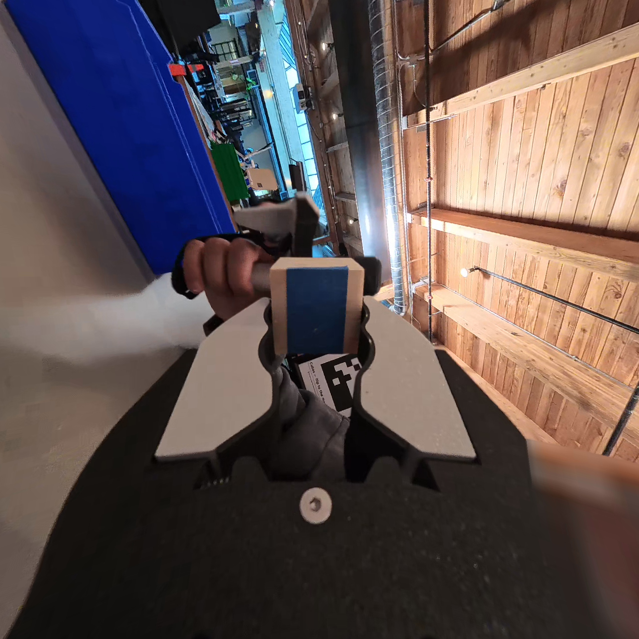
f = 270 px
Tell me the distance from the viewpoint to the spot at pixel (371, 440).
I'd say 0.07 m.

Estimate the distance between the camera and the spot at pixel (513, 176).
2.76 m.

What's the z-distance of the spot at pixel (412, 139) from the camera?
It's about 3.81 m away.

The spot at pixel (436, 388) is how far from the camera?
Depth: 0.08 m.

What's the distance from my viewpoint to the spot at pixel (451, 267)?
Approximately 4.19 m.

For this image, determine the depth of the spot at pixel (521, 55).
The camera is 2.34 m from the spot at pixel (521, 55).

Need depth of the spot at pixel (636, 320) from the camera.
The camera is 2.15 m from the spot at pixel (636, 320).

